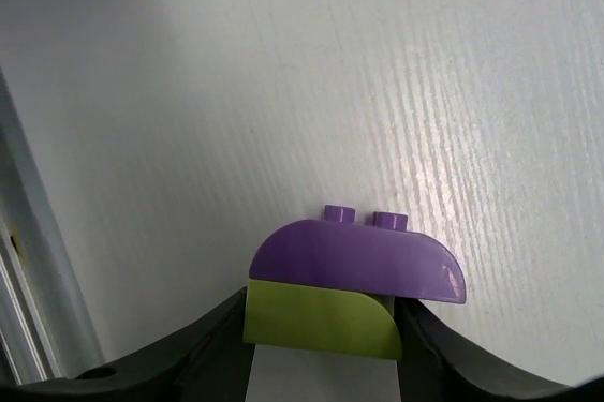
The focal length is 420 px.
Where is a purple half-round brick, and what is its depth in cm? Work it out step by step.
Pixel: (329, 252)
Edges: (267, 239), (456, 262)
Size in pixels = sqrt((456 - 267)**2 + (262 - 239)**2) = 190 px
Real size ~ 5.5 cm
Depth = focal length * real size / size in pixels = 420 * 5.5 / 190 = 12.2 cm
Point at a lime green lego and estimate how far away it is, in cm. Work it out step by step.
Pixel: (286, 315)
Edges: (246, 310), (396, 329)
Size in pixels = sqrt((396 - 246)**2 + (329 - 310)**2) = 151 px
Real size ~ 4.4 cm
Depth = focal length * real size / size in pixels = 420 * 4.4 / 151 = 12.2 cm
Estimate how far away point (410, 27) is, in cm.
14.4
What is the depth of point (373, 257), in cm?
12.1
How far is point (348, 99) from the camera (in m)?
0.15
